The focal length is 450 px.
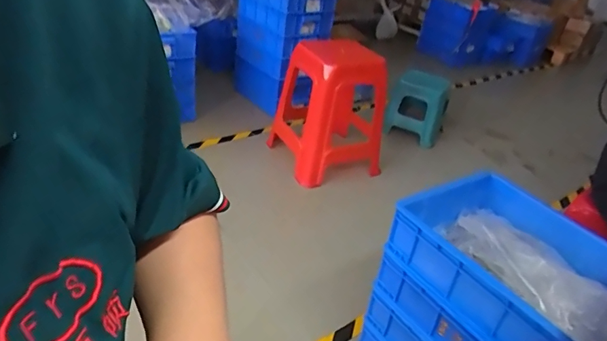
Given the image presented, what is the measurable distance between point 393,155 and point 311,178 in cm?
53.0

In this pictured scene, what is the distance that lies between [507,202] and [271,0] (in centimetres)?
146.8

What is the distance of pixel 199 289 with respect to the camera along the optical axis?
0.289m

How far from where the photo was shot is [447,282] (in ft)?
2.474

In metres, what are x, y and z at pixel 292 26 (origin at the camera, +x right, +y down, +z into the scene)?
(-0.046, -0.633, 1.965)

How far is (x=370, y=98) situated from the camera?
238.3 cm

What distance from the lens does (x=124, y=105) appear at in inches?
8.99

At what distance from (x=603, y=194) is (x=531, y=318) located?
2.017 ft

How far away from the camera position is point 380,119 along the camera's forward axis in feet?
6.017

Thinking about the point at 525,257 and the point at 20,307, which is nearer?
the point at 20,307

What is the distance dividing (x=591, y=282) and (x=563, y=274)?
0.041 meters

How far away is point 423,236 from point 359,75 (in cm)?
95.1

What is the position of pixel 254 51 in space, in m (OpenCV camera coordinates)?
(-0.237, -0.573, 2.154)

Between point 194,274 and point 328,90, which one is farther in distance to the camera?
point 328,90

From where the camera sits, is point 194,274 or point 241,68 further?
point 241,68

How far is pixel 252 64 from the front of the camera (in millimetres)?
2201

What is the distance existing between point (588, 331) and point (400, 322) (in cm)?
31.8

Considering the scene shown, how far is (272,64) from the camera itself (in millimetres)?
2074

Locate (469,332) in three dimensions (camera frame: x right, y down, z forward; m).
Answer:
(0.275, 0.268, 0.743)

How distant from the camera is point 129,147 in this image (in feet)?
0.770

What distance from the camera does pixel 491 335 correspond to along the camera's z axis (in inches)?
27.91

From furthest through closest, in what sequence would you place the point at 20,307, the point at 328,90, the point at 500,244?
1. the point at 328,90
2. the point at 500,244
3. the point at 20,307

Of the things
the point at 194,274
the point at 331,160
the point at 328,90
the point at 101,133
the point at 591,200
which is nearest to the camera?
the point at 101,133
